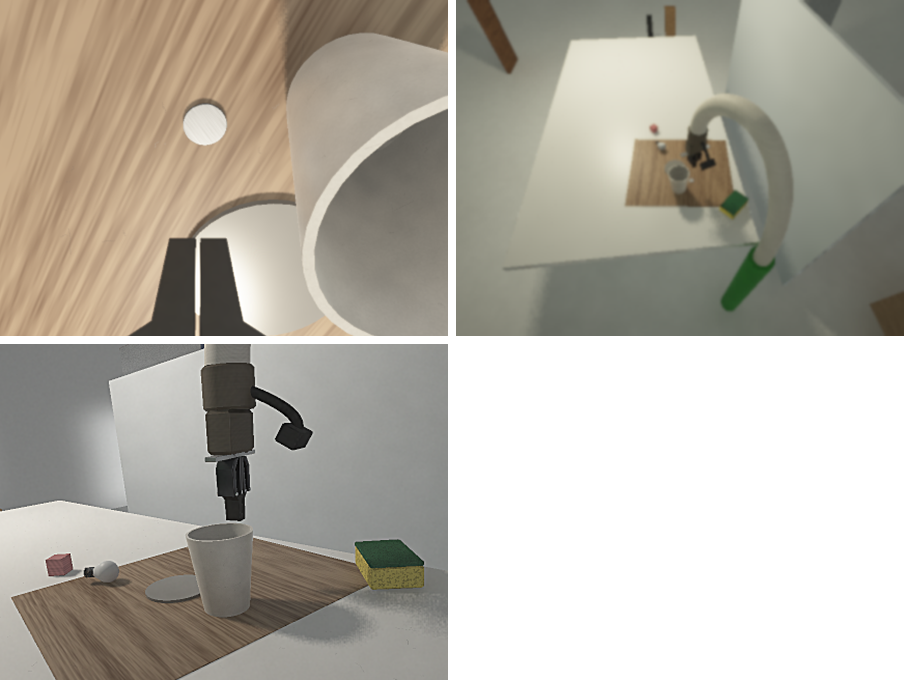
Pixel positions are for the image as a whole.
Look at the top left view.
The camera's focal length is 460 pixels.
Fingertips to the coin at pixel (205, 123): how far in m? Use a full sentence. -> Measured at the fingertips, my distance to the coin at pixel (205, 123) is 0.095 m.
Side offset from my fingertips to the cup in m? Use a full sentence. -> The lateral offset of the cup from the gripper fingertips is 0.086 m to the right.
